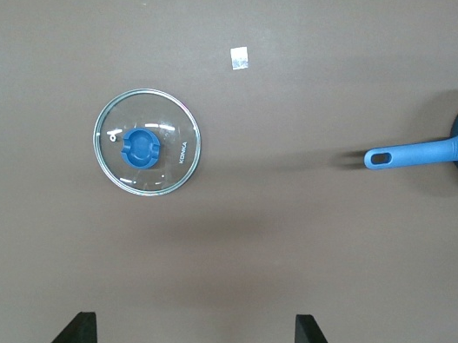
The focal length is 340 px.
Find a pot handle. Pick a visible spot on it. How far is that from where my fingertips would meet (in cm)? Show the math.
Where the fingertips would meet: pixel (197, 320), depth ≈ 16.4 cm
Pot handle: pixel (453, 149), depth ≈ 45.8 cm
Ahead = object depth − fingertip depth = 45.8 − 16.4 = 29.4 cm
Right of the fingertips ≈ 33.2 cm
Down from the fingertips ≈ -12.2 cm
Total distance = √(ahead² + right² + down²) = √(29.4² + 33.2² + (-12.2)²) = 46.0 cm
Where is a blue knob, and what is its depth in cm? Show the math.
Location: (142, 145)
Opposite edges: (137, 167), (144, 129)
Size in pixels = √((144 − 137)² + (167 − 129)²) = 39 px
Physical size ≈ 5.7 cm
Depth = focal length × physical size / size in pixels = 340 × 5.7 / 39 = 49.7 cm
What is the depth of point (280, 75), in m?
0.518
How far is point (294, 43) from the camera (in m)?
0.506
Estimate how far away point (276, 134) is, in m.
0.540
